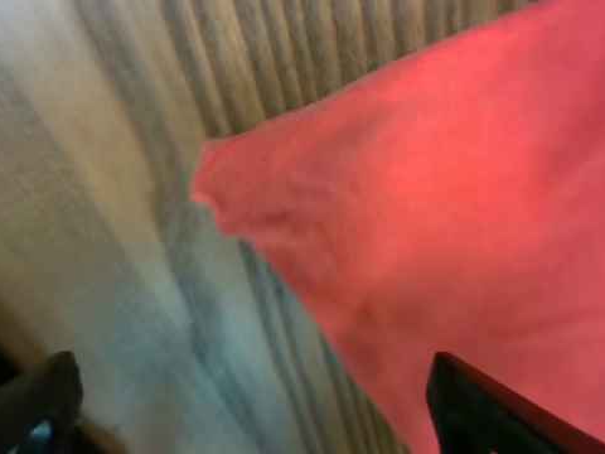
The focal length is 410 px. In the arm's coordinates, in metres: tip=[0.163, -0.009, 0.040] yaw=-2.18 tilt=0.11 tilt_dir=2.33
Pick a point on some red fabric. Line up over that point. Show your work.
Red fabric: pixel (441, 199)
Where the gripper would land: (257, 239)
Error right in the image ~ 0.059 m
Error up in the image ~ 0.018 m
Image right, in the arm's axes = (cos(yaw), sin(yaw)) = (cos(-2.18), sin(-2.18)) = (-0.572, -0.820)
Image up, in the arm's axes = (-sin(yaw), cos(yaw)) = (0.820, -0.572)
Move = error right * image right + error up * image up = 0.059 * (-0.572, -0.820) + 0.018 * (0.820, -0.572) = (-0.019, -0.059) m
Goal = tip + move = (0.163, -0.009) + (-0.019, -0.059) = (0.144, -0.068) m
Length of the move = sqrt((-0.019)**2 + (-0.059)**2) = 0.062 m
Lined up before the move (within 0.02 m)? 0.062 >= 0.02, so no
